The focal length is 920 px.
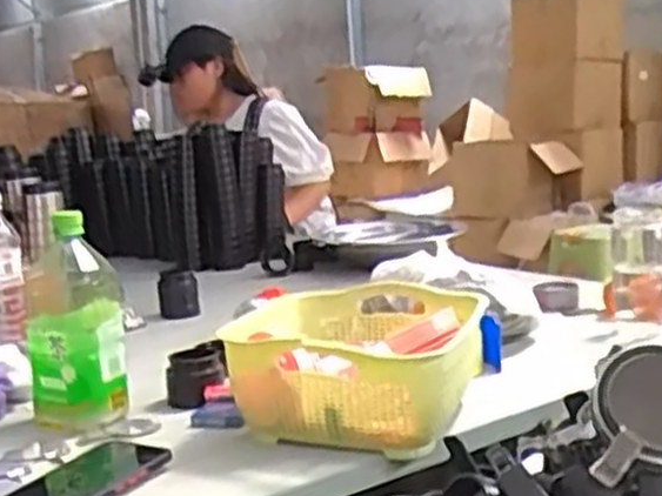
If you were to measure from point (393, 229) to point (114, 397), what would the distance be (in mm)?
920

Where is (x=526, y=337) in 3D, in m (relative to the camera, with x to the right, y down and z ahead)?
(0.231, 0.106, 1.083)

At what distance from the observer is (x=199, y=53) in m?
2.564

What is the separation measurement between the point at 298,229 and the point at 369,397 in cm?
132.6

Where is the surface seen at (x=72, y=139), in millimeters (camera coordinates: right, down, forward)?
(-599, -252, 2142)

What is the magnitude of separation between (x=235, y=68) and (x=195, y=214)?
0.653 metres

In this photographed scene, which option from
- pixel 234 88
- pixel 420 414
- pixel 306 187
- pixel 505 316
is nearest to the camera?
pixel 420 414

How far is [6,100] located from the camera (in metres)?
2.646

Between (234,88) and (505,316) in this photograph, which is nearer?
(505,316)

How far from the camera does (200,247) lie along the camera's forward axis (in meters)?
1.946

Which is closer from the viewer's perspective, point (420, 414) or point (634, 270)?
point (420, 414)

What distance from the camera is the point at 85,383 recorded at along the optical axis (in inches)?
35.71

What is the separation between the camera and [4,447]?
88.5 cm

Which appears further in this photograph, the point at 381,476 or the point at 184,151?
the point at 184,151

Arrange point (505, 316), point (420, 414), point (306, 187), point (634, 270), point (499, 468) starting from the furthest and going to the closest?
1. point (306, 187)
2. point (634, 270)
3. point (505, 316)
4. point (420, 414)
5. point (499, 468)

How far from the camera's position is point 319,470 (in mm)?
760

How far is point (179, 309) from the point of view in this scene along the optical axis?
4.595ft

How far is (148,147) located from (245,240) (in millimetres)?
387

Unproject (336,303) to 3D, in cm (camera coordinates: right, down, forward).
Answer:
(0.7, 6.2, 101.6)

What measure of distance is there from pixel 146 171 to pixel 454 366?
1.418 m

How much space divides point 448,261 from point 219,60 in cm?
152.9

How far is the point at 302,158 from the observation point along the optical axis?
90.39 inches

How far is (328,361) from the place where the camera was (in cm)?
77.9
